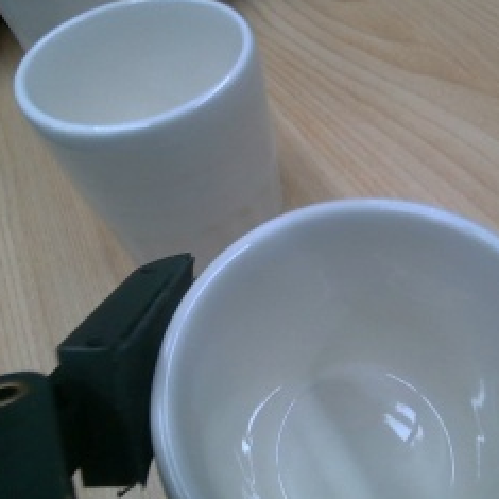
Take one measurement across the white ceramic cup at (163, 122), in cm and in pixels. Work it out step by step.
Actual span ≈ 5.8 cm
Endpoints: (75, 184), (258, 56)
Span in pixels = √((258 - 75)² + (184 - 56)²) = 223 px
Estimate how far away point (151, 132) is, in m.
0.10
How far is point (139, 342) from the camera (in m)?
0.07
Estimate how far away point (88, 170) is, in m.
0.11
